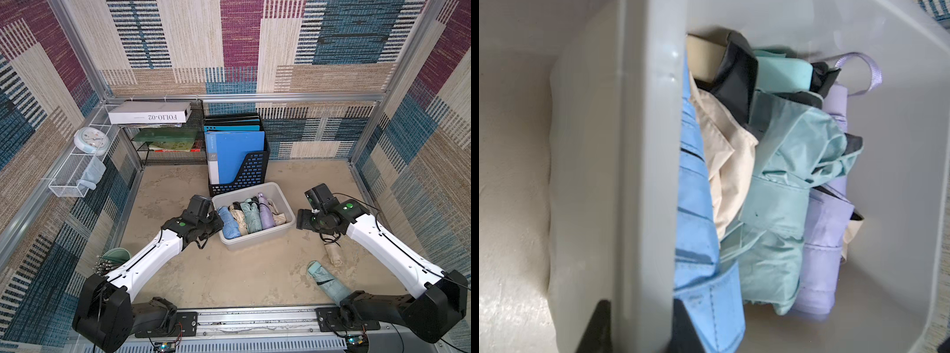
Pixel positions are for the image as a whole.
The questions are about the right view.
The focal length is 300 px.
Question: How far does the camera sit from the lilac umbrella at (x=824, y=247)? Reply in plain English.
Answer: The lilac umbrella at (x=824, y=247) lies at roughly 25.7 cm from the camera.

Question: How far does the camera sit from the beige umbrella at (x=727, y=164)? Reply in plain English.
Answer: The beige umbrella at (x=727, y=164) lies at roughly 18.3 cm from the camera.

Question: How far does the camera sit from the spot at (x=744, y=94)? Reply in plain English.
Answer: The spot at (x=744, y=94) lies at roughly 20.0 cm from the camera.

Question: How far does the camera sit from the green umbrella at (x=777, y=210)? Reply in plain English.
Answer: The green umbrella at (x=777, y=210) lies at roughly 21.1 cm from the camera.

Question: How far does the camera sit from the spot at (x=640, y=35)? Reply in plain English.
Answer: The spot at (x=640, y=35) lies at roughly 6.6 cm from the camera.

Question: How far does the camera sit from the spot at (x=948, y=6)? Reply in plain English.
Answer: The spot at (x=948, y=6) lies at roughly 67.6 cm from the camera.

